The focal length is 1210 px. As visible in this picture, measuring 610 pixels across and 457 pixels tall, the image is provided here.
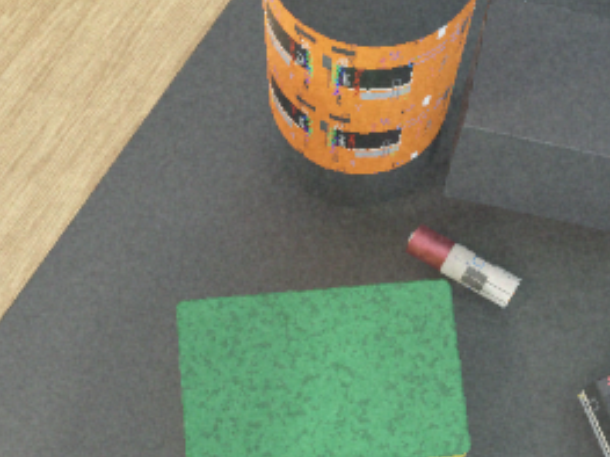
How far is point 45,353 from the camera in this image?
0.520 metres

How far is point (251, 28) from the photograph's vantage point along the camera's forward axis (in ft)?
1.875

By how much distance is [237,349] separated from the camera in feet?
1.570

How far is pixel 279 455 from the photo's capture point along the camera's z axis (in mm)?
464
